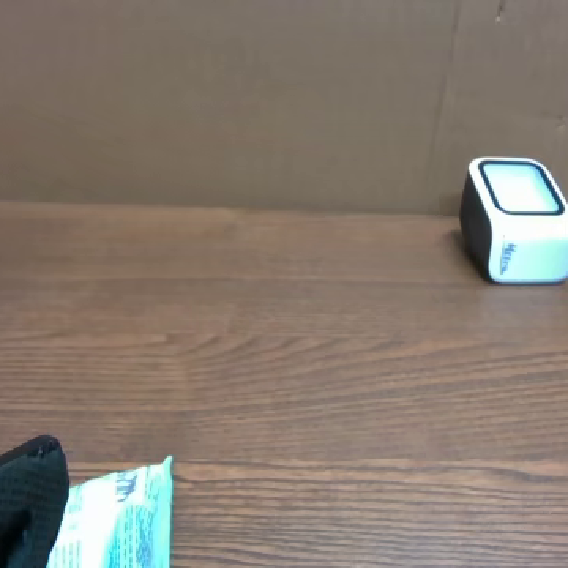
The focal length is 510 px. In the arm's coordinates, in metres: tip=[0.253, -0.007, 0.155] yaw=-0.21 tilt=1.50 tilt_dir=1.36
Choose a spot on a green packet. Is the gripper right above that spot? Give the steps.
Green packet: pixel (115, 519)
Spot straight below the gripper: below the image
Gap right in the image ≈ -0.084 m
Gap up in the image ≈ 0.079 m
Image right, in the arm's axes = (cos(yaw), sin(yaw)) = (cos(-0.21), sin(-0.21)) = (0.978, -0.208)
Image up, in the arm's axes = (-sin(yaw), cos(yaw)) = (0.208, 0.978)
Move = gap right × image right + gap up × image up = -0.084 × (0.978, -0.208) + 0.079 × (0.208, 0.978) = (-0.066, 0.095) m
New position = tip + move = (0.253, -0.007) + (-0.066, 0.095) = (0.187, 0.088) m
Length of the move = √((-0.066)² + 0.095²) = 0.116 m
Lined up (within 0.02 m)? 0.116 ≥ 0.02, so no
